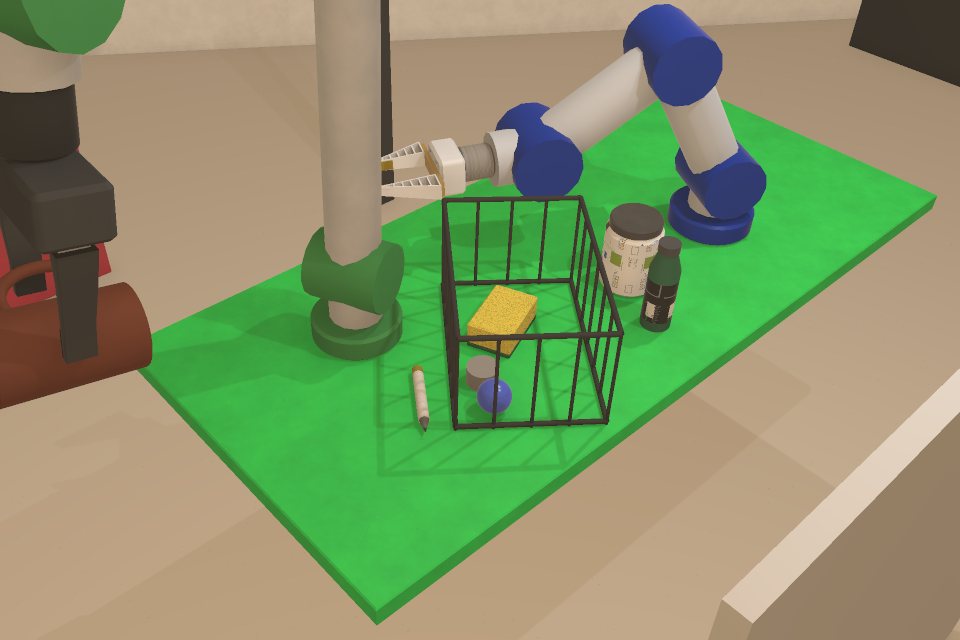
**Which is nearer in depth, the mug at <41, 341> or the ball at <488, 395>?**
mug

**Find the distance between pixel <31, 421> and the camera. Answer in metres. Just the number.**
2.39

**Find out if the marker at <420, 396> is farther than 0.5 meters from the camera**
yep

